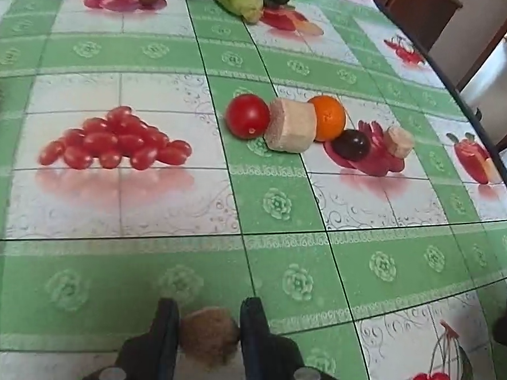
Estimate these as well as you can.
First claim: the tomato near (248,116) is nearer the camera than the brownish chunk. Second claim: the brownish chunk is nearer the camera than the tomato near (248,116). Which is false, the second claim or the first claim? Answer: the first claim
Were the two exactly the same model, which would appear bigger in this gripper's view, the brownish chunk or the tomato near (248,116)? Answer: the brownish chunk
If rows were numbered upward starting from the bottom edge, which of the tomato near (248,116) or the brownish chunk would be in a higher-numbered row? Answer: the tomato
